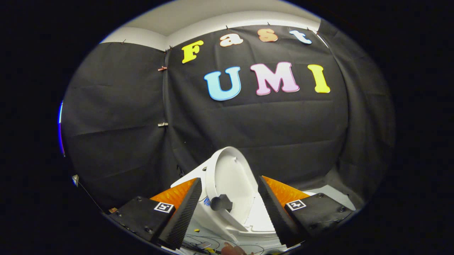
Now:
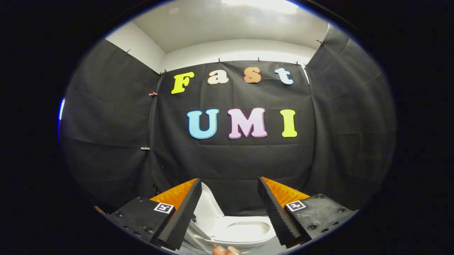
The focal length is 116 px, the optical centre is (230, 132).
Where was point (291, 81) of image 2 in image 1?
[309, 41]
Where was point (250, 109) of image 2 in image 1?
[275, 64]
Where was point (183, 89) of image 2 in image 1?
[194, 56]
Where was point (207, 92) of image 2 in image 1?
[222, 53]
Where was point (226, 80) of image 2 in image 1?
[240, 41]
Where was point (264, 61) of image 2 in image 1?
[275, 25]
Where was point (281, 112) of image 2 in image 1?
[309, 66]
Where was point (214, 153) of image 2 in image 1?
[243, 115]
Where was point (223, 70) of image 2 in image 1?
[235, 33]
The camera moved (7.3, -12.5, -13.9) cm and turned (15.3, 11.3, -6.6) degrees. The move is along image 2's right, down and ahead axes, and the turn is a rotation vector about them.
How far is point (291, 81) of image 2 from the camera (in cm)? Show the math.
In image 1: (309, 41)
Lens distortion: too large to triangulate
Depth: about 124.8 cm
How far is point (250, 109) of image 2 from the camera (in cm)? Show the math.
In image 1: (275, 64)
Lens distortion: too large to triangulate
Depth: about 113.3 cm
